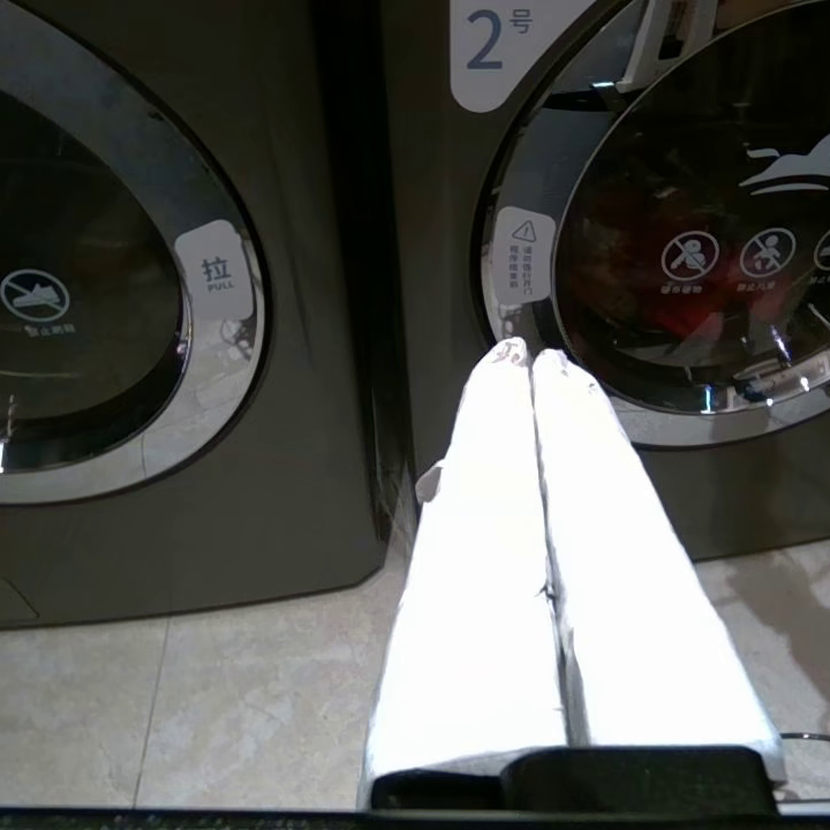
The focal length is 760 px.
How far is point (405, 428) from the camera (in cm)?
88.7
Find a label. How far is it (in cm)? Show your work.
Pixel: (211, 246)
Edges: (185, 283), (247, 264)
Span in the image = sqrt((247 - 185)**2 + (283 - 264)**2) = 65 px
True span ~ 5.7 cm
Depth = focal length * true span / span in the image = 760 * 5.7 / 65 = 66.6 cm
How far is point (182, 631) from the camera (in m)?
1.061
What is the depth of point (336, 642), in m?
1.046
